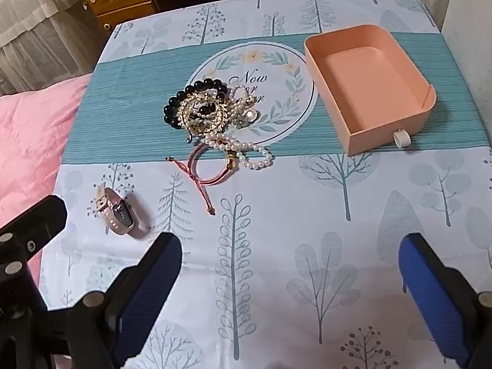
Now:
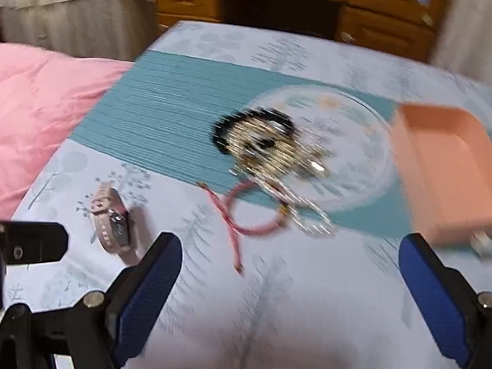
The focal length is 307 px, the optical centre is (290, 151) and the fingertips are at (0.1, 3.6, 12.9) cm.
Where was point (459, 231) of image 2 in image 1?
[381, 135]
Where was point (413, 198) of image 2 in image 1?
[333, 117]
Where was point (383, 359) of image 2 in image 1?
[337, 252]
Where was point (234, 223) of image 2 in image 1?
[199, 179]
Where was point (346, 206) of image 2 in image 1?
[281, 139]
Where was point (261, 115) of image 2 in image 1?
[197, 87]
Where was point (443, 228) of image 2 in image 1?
[363, 136]
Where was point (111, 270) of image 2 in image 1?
[127, 250]
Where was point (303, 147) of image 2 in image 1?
[236, 101]
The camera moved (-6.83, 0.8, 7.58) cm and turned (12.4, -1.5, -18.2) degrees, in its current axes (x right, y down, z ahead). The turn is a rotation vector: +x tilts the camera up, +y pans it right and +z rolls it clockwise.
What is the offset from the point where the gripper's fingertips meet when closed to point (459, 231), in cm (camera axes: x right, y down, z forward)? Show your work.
Match in image 1: (381, 135)
Lens distortion: too large to triangulate
Estimated depth ≈ 26.2 cm
Right of the camera ≈ 16.6 cm
Down from the camera ≈ 7.9 cm
From the fingertips = (right, down, depth) - fingertips = (16.6, 7.9, 26.2) - (0.1, 3.6, 12.9) = (16.5, 4.3, 13.3) cm
Between the fingers? no
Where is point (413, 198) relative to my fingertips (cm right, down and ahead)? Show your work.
Match in image 1: (333, 117)
Lens distortion: too large to triangulate
Estimated depth ≈ 30.5 cm
Right of the camera ≈ 13.0 cm
Down from the camera ≈ 5.1 cm
From the fingertips = (right, down, depth) - fingertips = (13.0, 5.1, 30.5) - (0.1, 3.6, 12.9) = (12.9, 1.5, 17.6) cm
Between the fingers? no
